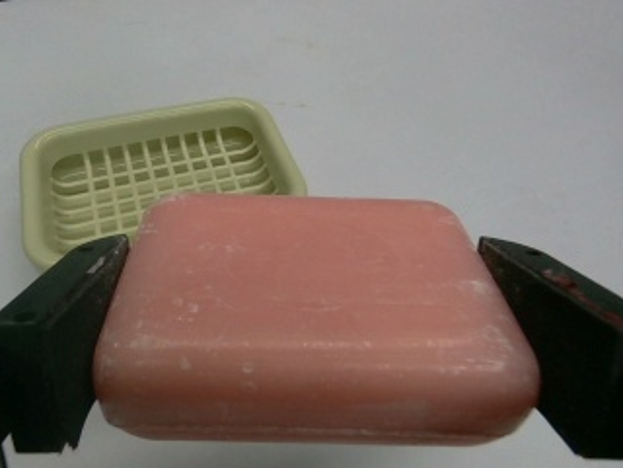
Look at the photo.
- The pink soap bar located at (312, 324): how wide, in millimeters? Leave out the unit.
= 48
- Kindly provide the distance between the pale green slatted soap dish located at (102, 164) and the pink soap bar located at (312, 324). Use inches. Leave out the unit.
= 7.1
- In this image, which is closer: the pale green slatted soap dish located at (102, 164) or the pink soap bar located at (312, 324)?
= pink soap bar
